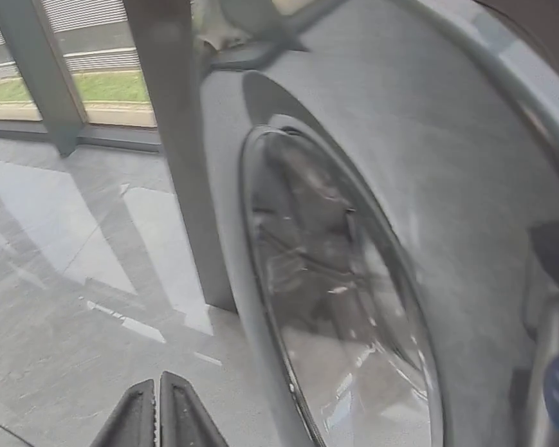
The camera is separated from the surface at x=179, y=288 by 0.80 m.
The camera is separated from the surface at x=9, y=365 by 0.61 m.
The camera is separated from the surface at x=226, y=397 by 0.65 m.
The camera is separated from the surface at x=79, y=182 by 1.05 m.
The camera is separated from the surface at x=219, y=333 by 0.73 m.
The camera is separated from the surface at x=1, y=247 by 0.84 m.
